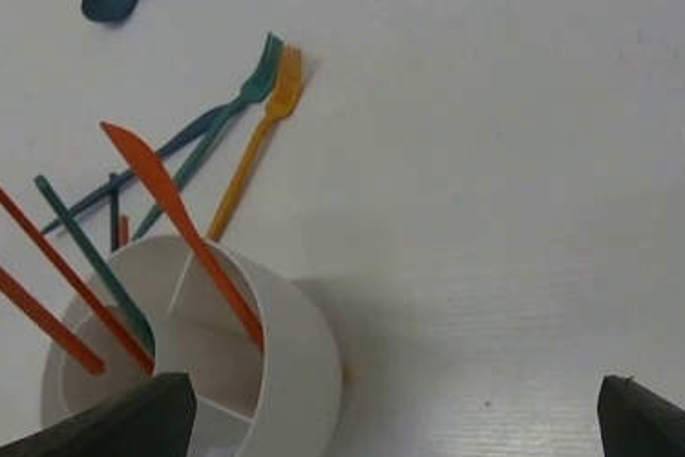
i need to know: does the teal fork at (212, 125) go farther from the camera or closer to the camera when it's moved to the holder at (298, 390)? Closer.
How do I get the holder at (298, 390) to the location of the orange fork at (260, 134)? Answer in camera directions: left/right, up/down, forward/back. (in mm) 50mm left, 154mm up, 140mm forward.
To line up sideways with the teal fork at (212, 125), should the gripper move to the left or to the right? Left.
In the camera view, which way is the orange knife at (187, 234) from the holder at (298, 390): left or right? Left.
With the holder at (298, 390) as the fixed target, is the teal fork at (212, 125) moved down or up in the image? Down.
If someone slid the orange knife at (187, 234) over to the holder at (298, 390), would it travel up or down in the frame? Down.
